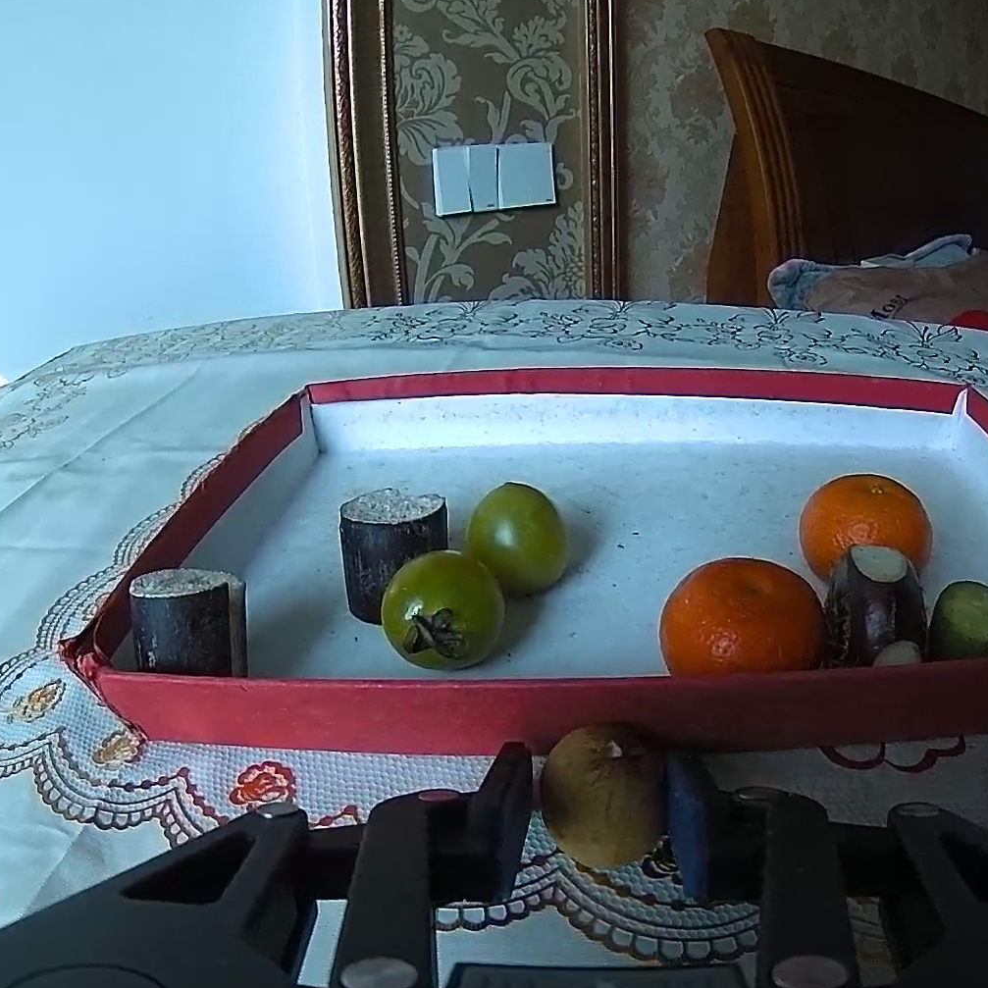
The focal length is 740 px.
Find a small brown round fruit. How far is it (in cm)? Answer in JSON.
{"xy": [605, 796], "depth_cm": 13.9}
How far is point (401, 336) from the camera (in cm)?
49.9
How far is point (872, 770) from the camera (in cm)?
17.2
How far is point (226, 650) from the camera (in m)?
0.175
